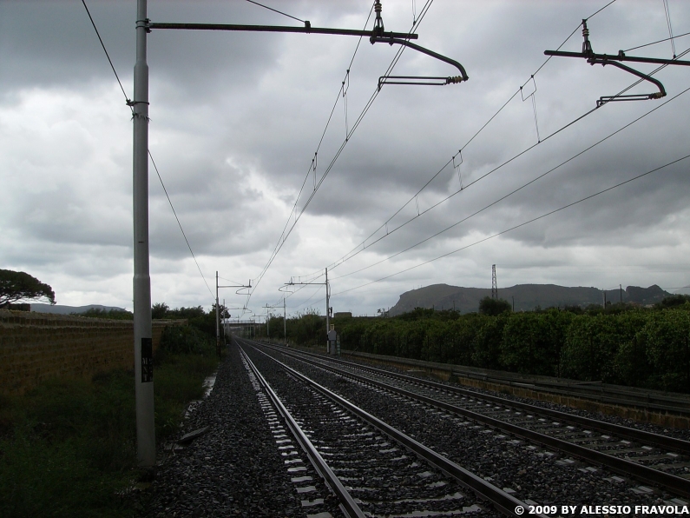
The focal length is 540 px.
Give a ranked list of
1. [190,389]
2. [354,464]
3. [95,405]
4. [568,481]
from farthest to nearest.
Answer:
[190,389] → [95,405] → [354,464] → [568,481]

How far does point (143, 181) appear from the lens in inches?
345

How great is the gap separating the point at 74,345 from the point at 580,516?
1530cm

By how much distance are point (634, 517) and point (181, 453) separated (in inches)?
300

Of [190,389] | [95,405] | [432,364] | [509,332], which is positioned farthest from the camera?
[432,364]

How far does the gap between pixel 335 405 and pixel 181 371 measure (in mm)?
12815

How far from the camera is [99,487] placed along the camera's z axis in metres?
6.26

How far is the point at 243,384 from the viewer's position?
23.8m

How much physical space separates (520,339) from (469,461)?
52.7 feet

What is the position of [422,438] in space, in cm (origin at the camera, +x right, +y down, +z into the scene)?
(147, 340, 1032)

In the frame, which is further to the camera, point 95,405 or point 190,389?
point 190,389

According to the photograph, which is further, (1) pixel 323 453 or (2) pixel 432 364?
(2) pixel 432 364

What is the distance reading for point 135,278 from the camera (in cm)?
866

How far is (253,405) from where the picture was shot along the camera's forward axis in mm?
16642

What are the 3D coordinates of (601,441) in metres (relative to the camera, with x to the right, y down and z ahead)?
(4.57, 3.25, 9.71)

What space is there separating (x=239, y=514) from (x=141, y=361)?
10.3ft

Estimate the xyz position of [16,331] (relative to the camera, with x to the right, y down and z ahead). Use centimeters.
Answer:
(-723, 160, 1196)

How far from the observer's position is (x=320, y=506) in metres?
6.63

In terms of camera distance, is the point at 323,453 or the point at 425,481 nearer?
the point at 425,481

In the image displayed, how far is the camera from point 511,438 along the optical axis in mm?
10090

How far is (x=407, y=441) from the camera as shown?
955 centimetres

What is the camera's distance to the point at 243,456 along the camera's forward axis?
9571mm

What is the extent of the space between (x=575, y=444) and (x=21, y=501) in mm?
7602
